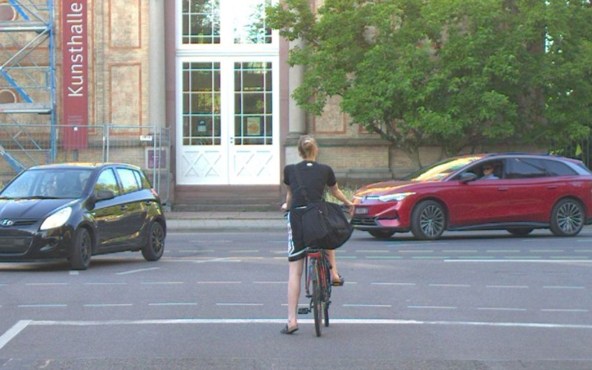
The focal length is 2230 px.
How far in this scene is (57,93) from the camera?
5692cm

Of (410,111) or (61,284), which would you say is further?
(410,111)

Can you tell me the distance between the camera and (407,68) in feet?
172

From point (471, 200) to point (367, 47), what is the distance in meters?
13.7

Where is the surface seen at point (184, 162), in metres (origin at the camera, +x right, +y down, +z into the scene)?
(-2.81, -0.58, 56.29)

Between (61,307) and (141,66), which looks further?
(141,66)

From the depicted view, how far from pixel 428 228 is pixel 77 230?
1064cm

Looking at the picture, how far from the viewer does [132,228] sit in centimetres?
3159

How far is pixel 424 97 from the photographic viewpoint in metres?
52.2

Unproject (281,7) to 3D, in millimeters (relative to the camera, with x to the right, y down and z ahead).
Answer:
(-377, -4515, 57302)

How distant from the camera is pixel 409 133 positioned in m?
56.9

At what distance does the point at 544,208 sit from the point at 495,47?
37.9 ft

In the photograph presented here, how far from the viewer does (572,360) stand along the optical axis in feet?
57.1

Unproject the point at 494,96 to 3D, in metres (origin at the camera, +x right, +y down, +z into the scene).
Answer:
(4.65, -2.04, 52.31)

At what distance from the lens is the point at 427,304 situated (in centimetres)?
2392

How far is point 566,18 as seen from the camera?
51.9 m

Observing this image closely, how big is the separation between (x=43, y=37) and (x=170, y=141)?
423 centimetres

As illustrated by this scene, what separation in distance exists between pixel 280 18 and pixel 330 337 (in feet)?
126

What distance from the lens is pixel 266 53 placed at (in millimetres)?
57197

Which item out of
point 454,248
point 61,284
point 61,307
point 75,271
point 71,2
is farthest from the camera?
point 71,2

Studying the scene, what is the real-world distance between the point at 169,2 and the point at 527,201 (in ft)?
60.8

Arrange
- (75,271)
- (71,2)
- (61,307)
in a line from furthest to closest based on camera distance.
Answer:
1. (71,2)
2. (75,271)
3. (61,307)

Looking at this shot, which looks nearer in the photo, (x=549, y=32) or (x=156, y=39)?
(x=549, y=32)
